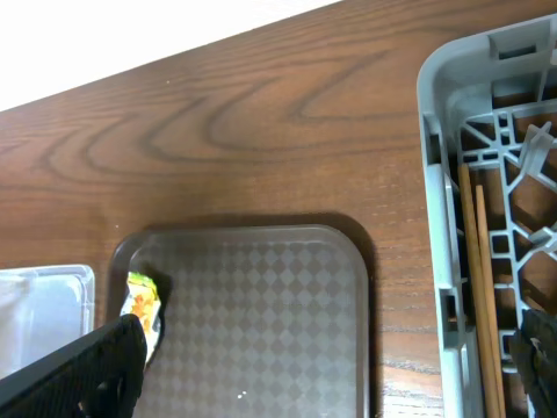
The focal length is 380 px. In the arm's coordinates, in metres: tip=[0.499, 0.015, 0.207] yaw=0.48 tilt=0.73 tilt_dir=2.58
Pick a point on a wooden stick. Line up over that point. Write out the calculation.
Wooden stick: pixel (464, 187)
Spot straight below the gripper: (439, 301)
Gap right in the image ≈ 0.024 m
Gap up in the image ≈ 0.081 m
Image right, in the arm's axes = (cos(yaw), sin(yaw)) = (cos(0.48), sin(0.48)) = (0.887, 0.462)
Image up, in the arm's axes = (-sin(yaw), cos(yaw)) = (-0.462, 0.887)
Move = gap right × image right + gap up × image up = 0.024 × (0.887, 0.462) + 0.081 × (-0.462, 0.887) = (-0.016, 0.083) m
Goal = tip + move = (0.499, 0.015) + (-0.016, 0.083) = (0.483, 0.098) m
Length of the move = √((-0.016)² + 0.083²) = 0.085 m
Lined up already (within 0.02 m)? 0.085 ≥ 0.02, so no
